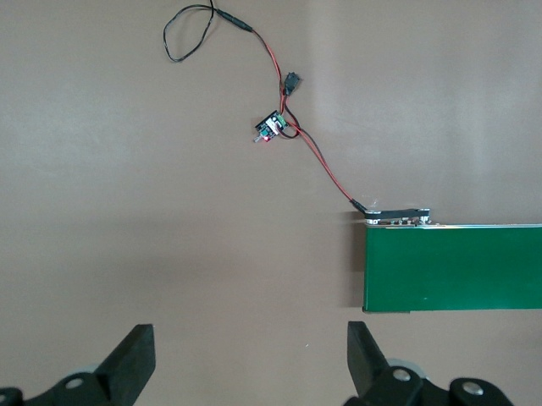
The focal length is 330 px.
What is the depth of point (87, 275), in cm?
63.0
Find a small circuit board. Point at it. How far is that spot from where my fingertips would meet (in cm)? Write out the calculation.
Where the fingertips would meet: at (253, 330), depth ≈ 16.4 cm
Small circuit board: at (273, 123), depth ≈ 58.5 cm
Ahead = object depth - fingertip depth = 58.5 - 16.4 = 42.1 cm
Right of the fingertips ≈ 1.1 cm
Down from the fingertips ≈ -21.2 cm
Total distance = √(ahead² + right² + down²) = √(42.1² + 1.1² + (-21.2)²) = 47.1 cm
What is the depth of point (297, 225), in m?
0.62
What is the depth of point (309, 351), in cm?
65.6
